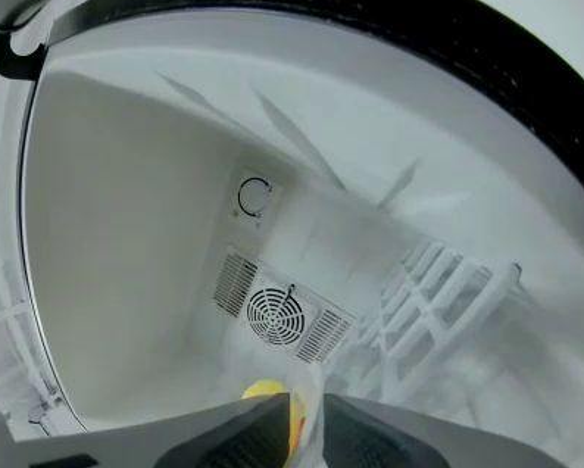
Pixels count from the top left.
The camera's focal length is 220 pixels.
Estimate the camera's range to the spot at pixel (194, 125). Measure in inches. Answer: 7.3 inches or so.
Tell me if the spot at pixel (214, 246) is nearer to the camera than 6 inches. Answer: no
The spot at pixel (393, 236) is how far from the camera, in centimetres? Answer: Depth: 22.1 centimetres.
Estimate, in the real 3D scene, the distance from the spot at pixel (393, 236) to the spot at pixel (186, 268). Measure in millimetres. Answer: I get 257 millimetres.
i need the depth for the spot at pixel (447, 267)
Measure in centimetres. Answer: 10.0 centimetres from the camera.
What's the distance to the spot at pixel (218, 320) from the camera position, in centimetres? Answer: The camera is 31.0 centimetres from the spot at pixel (218, 320).
